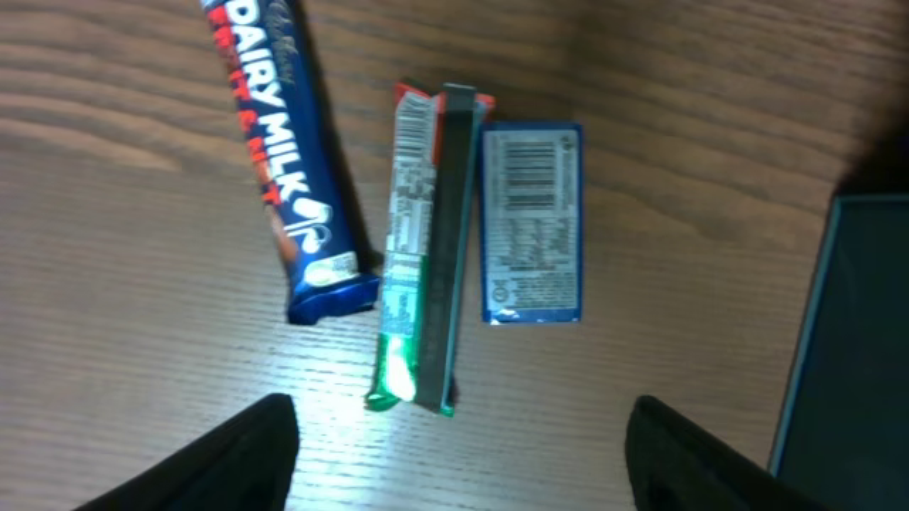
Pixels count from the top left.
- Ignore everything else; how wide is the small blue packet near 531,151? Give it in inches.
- Width-wise, the small blue packet near 531,151 comes in at 1.5 inches.
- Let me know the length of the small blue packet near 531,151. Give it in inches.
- Measured end to end, the small blue packet near 531,151 is approximately 3.0 inches.
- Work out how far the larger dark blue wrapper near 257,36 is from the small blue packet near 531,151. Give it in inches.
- Straight-line distance, the larger dark blue wrapper near 257,36 to the small blue packet near 531,151: 4.2 inches.
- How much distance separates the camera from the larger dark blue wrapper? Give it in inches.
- The distance from the camera to the larger dark blue wrapper comes out to 6.5 inches.
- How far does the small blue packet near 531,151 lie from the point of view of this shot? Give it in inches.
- From the lens, the small blue packet near 531,151 is about 6.8 inches away.
